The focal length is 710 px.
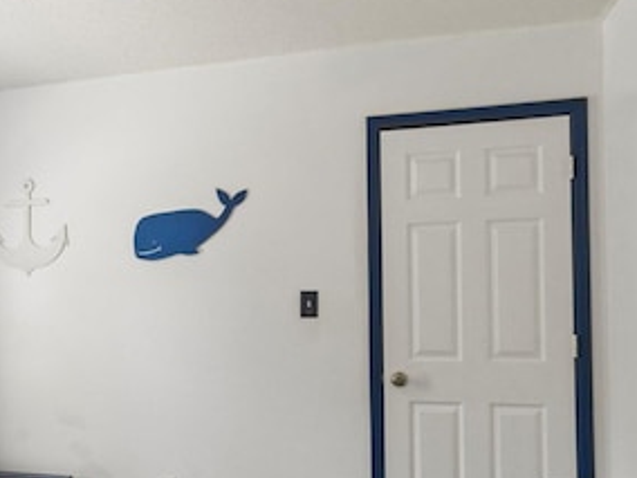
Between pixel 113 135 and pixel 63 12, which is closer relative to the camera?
pixel 63 12

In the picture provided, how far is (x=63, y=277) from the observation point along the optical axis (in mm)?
3471

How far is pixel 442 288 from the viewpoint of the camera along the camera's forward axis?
325 centimetres

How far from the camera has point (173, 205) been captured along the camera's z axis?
11.3 feet

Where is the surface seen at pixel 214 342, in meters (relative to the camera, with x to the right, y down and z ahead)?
(-0.51, 0.50, 3.35)

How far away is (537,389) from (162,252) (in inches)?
69.8

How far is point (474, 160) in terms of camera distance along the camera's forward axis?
330 cm

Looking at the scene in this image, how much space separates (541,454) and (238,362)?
4.40 ft

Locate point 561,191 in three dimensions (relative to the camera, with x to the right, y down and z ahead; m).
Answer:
(0.98, -0.18, 3.25)

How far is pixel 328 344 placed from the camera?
3289 mm

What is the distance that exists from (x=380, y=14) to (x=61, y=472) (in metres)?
2.61

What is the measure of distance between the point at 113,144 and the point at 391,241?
145 cm

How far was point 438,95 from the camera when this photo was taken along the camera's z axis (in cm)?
336

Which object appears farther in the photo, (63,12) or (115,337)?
(115,337)

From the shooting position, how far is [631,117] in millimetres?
2903

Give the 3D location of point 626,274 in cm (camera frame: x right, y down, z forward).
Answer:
(111, 15, 292)

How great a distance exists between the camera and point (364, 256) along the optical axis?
3.31 metres

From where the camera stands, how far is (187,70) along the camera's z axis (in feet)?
11.5

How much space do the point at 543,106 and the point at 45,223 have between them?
239cm

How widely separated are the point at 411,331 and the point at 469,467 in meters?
0.63
